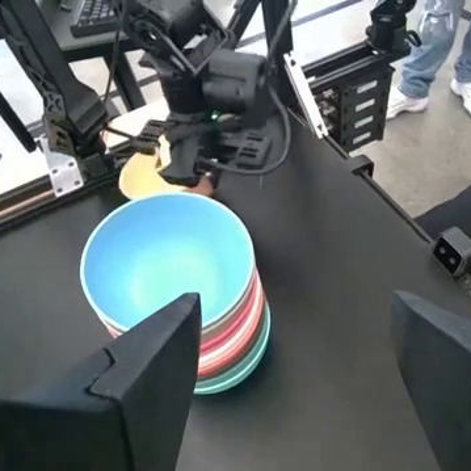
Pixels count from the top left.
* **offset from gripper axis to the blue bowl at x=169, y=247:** 10.1 cm left, 9.7 cm down
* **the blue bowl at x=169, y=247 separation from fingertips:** 33.4 cm
